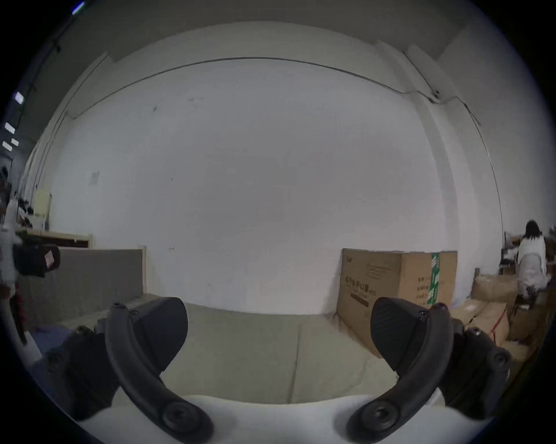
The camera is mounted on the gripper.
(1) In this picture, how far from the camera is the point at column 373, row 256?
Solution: Approx. 0.746 metres.
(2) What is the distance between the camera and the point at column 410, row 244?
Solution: Approx. 1.164 metres.
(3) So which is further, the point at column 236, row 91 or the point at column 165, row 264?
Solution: The point at column 236, row 91.
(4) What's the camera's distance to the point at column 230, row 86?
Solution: Approx. 1.265 metres.
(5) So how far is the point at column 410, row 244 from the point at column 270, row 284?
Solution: Approx. 1.274 metres.
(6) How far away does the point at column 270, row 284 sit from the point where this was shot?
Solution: Approx. 1.076 metres.
